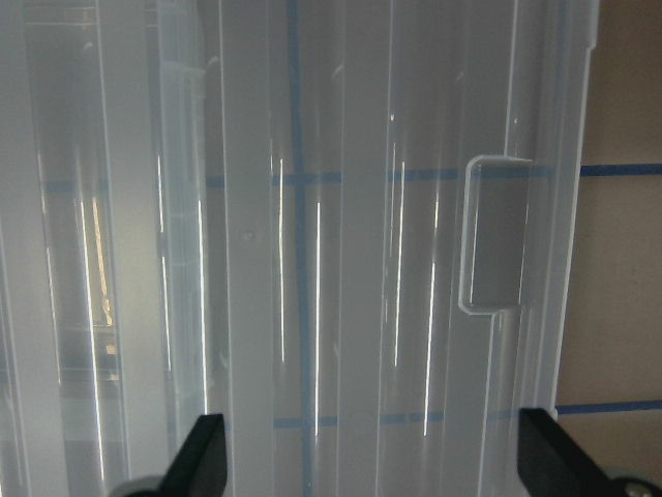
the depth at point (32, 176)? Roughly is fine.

41 cm.

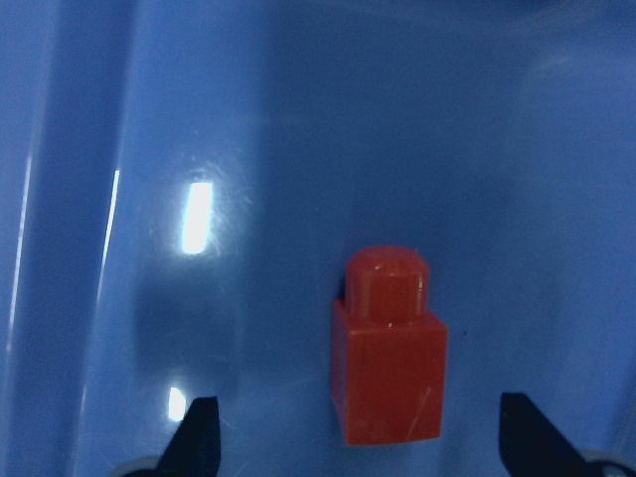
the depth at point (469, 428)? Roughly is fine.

20 cm.

